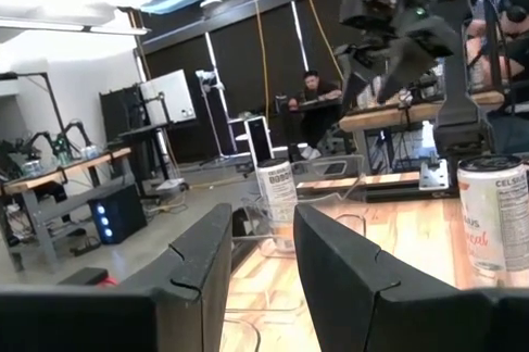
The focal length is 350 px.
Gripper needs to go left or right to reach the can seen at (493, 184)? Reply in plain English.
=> In this image, the can seen at (493, 184) sits on the gripper's right.
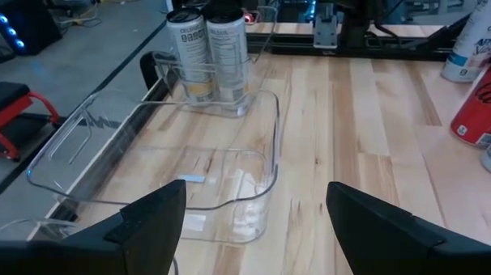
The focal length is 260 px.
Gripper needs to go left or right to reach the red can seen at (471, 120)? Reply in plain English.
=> In this image, the red can seen at (471, 120) sits on the gripper's right.
